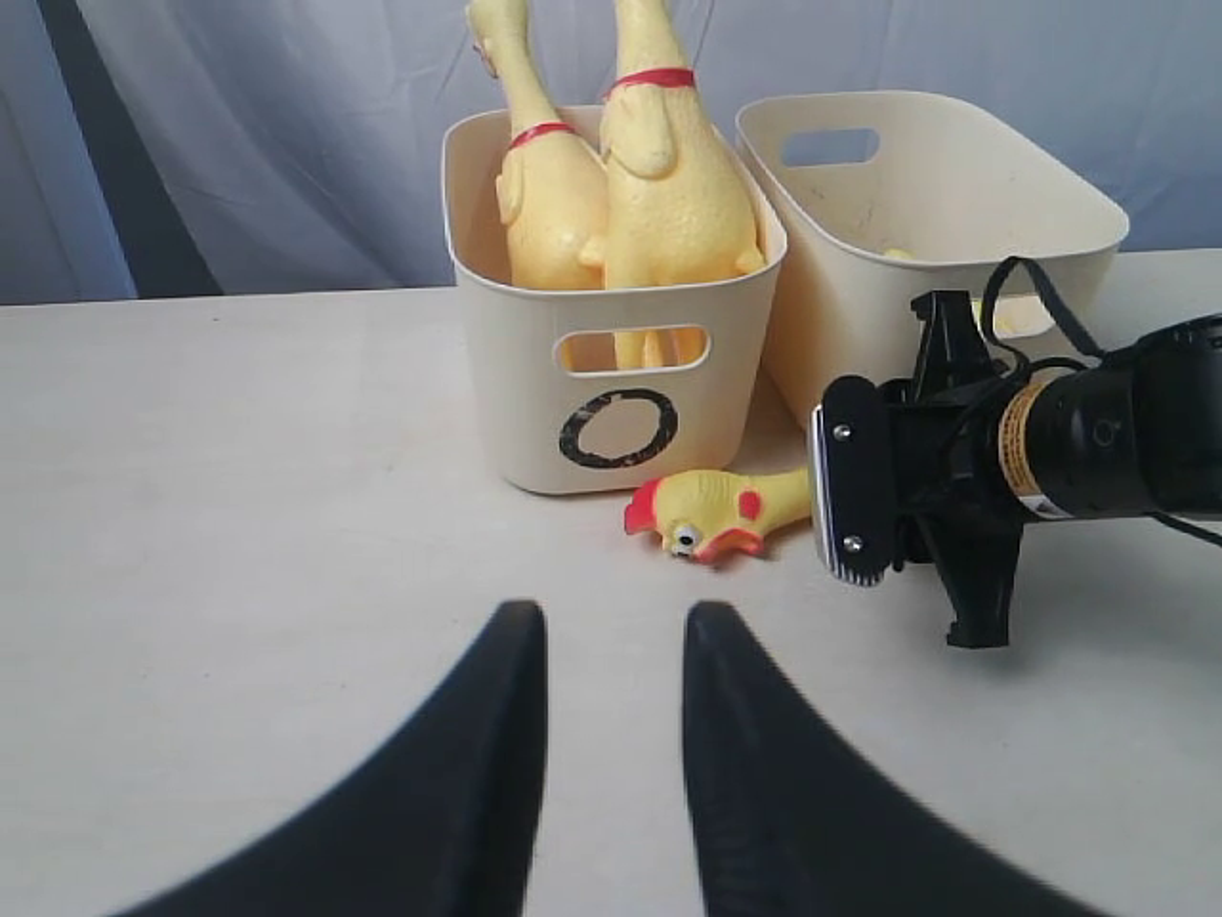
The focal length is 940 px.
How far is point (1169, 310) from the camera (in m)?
0.720
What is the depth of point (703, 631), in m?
0.108
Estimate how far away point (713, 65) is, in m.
0.801
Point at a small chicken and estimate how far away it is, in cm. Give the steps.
Position in the image: (707, 514)
Edge pixels: (716, 471), (719, 559)
Size in the image = √((719 - 716)² + (559 - 471)²) = 88 px
Physical size ≈ 4.7 cm
Depth = focal length × physical size / size in the image = 940 × 4.7 / 88 = 50.2 cm
